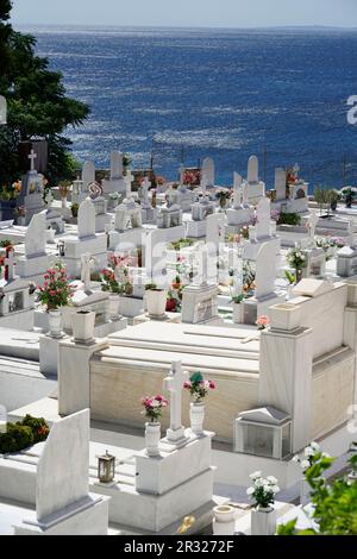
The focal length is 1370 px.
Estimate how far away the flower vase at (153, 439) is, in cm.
1293.0
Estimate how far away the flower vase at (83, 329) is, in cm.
1557.8
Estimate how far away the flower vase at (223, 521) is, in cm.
1271.9
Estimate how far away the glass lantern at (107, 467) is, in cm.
1321.1
